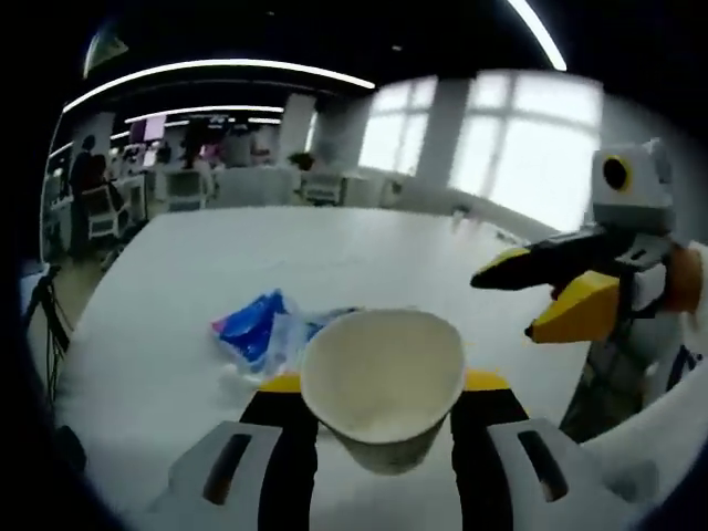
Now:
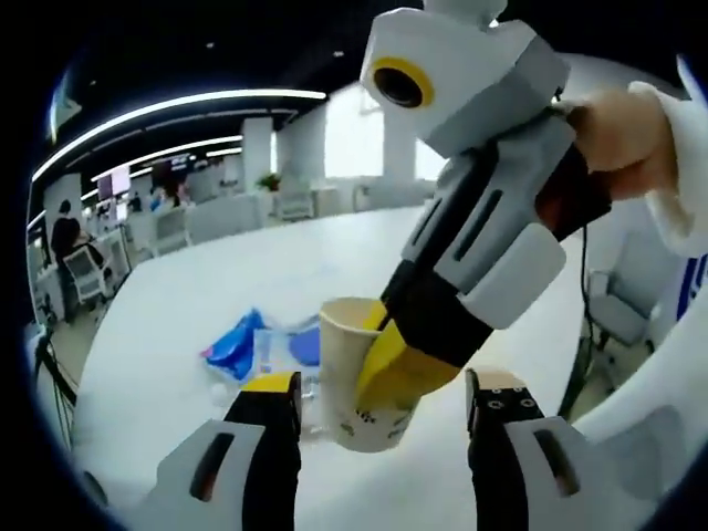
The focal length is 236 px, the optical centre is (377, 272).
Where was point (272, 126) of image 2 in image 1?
[315, 106]
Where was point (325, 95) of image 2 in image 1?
[374, 86]
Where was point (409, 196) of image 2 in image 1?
[439, 203]
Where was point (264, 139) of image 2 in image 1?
[305, 117]
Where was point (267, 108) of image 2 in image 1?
[314, 87]
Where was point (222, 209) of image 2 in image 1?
[253, 178]
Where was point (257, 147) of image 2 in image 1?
[296, 123]
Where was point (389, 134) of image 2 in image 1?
[430, 138]
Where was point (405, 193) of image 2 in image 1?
[435, 199]
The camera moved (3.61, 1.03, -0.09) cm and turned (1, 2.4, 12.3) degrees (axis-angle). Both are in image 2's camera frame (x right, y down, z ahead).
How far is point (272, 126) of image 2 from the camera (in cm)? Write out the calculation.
Same point in image 1: (315, 106)
Lens distortion: too large to triangulate
Depth by eye ≈ 448.6 cm
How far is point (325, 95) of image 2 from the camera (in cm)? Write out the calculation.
Same point in image 1: (374, 86)
Lens distortion: too large to triangulate
Depth by eye ≈ 350.0 cm
